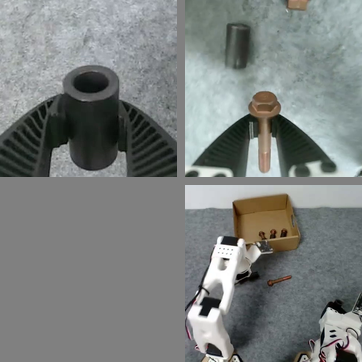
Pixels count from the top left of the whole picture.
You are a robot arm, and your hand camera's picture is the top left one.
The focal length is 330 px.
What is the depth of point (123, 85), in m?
0.245
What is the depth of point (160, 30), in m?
0.258
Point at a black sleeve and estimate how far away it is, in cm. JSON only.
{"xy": [91, 133], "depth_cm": 12.0}
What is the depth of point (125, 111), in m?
0.124
